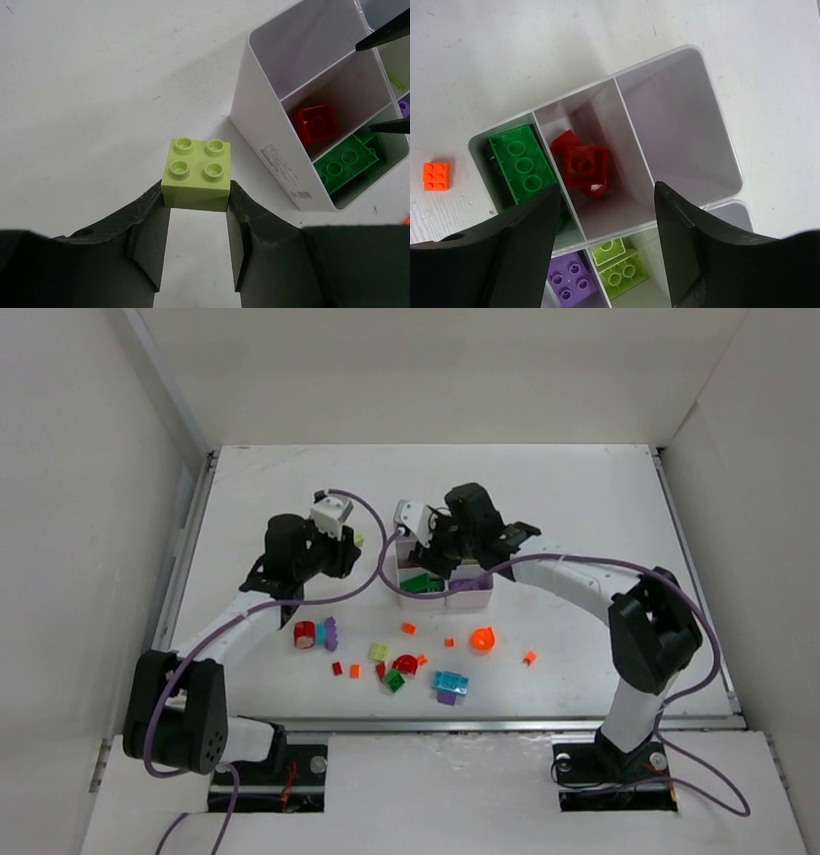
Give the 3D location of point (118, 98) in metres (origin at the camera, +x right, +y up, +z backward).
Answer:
(-0.104, 0.069, -0.296)

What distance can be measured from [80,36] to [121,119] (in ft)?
0.419

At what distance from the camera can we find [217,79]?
12.16 inches

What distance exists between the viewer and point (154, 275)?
10.5 cm

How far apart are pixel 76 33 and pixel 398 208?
44.0 centimetres

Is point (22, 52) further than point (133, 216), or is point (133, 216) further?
point (22, 52)

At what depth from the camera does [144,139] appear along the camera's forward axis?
0.934 feet

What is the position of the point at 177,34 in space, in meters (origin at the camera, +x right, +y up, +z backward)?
(-0.038, 0.158, -0.322)

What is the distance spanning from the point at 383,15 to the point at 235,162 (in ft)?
0.719

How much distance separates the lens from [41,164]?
0.891 ft

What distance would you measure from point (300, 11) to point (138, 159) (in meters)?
0.206

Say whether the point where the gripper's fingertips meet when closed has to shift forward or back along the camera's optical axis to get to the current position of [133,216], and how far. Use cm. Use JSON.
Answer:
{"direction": "back", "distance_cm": 6.1}

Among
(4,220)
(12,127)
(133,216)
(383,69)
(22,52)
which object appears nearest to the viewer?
(133,216)

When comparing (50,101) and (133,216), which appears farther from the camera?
(50,101)

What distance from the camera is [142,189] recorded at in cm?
27.1

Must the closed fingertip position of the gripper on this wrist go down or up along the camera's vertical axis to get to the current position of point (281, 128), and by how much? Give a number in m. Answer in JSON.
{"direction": "up", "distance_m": 0.039}

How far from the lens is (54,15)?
1.050 feet

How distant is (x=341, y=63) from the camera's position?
0.198 meters

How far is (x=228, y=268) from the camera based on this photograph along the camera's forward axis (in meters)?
0.255

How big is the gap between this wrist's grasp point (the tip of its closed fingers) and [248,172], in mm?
141

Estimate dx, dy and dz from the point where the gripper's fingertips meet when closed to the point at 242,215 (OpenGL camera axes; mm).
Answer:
(19, -4, 59)

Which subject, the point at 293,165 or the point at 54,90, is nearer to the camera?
the point at 293,165

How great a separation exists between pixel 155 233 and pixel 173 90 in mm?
226

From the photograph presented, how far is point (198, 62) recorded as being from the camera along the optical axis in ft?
1.029

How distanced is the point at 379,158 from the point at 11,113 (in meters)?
0.397

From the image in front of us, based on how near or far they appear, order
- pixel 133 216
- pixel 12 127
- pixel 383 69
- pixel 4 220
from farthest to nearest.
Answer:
1. pixel 12 127
2. pixel 4 220
3. pixel 383 69
4. pixel 133 216

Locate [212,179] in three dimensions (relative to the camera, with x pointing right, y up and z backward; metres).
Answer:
(0.003, -0.010, -0.115)
